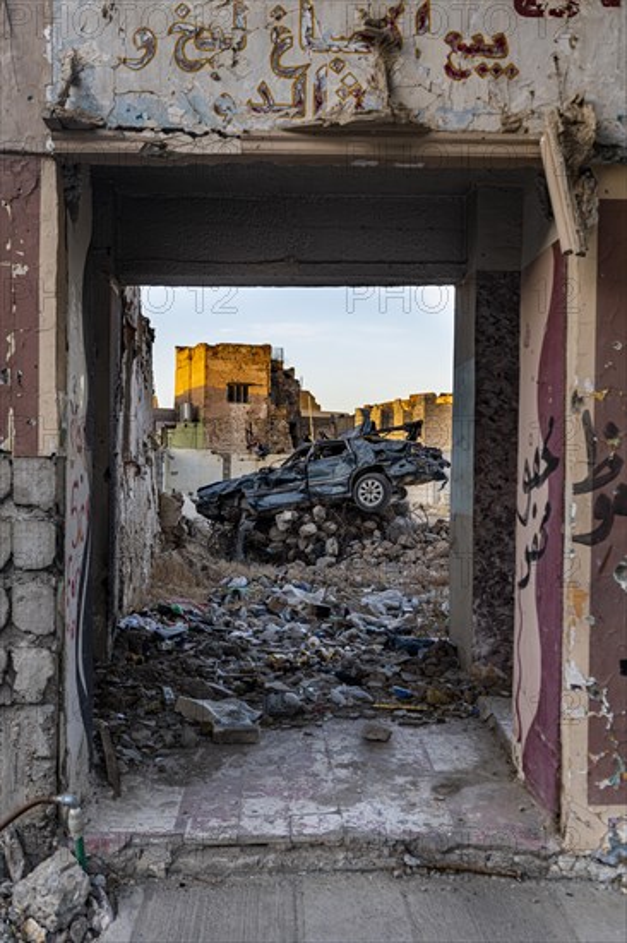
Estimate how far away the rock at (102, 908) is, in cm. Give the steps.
Edge pixels: (97, 885), (97, 937)
Actual size: about 20.4 cm
Apparent size = 937 - 885 = 52 px
Focal length: about 780 px
Depth = focal length * actual size / apparent size = 780 * 20.4 / 52 = 306.0 cm
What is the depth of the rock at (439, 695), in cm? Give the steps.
Edge pixels: (425, 697), (453, 697)
Actual size: about 18.8 cm
Apparent size = 453 - 425 = 28 px
Depth = focal length * actual size / apparent size = 780 * 18.8 / 28 = 523.7 cm
